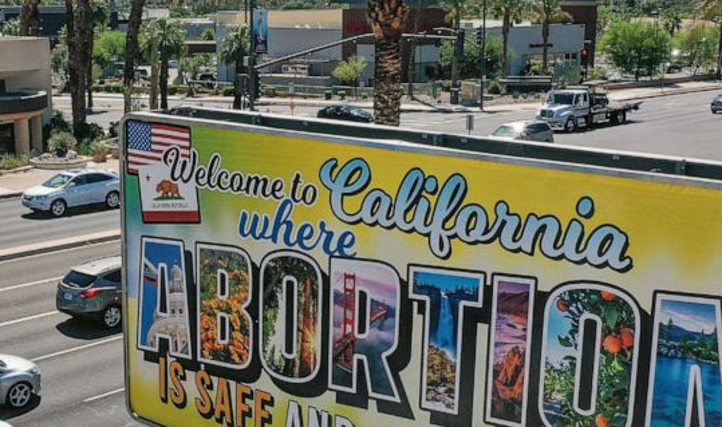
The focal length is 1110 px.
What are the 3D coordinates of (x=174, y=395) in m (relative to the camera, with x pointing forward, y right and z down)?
(12.09, -2.05, 2.01)

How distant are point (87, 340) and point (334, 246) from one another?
19748 mm

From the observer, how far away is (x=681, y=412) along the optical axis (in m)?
8.14

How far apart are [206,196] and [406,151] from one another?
8.58 ft

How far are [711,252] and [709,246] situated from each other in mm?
42

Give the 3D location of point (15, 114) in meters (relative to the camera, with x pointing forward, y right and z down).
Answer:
(59.66, -18.72, -5.38)

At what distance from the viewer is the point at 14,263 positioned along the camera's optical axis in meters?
36.9

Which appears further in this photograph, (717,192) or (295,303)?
(295,303)

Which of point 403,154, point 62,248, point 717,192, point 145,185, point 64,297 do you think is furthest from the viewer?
point 62,248

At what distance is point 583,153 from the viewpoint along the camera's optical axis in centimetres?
928

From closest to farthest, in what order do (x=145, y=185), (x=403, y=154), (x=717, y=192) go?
(x=717, y=192), (x=403, y=154), (x=145, y=185)

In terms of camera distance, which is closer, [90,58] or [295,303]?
[295,303]

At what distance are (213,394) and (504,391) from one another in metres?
3.72

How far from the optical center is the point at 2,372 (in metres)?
22.8

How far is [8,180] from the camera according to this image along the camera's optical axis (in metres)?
54.7

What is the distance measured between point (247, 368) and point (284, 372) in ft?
1.81

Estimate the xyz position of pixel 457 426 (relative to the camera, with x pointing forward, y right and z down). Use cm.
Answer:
(957, 83, 183)

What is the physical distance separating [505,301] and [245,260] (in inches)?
122

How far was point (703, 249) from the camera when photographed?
26.5 ft

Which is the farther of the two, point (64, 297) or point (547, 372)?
point (64, 297)

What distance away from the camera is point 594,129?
227 ft

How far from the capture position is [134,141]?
11965 mm

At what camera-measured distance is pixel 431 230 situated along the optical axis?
380 inches
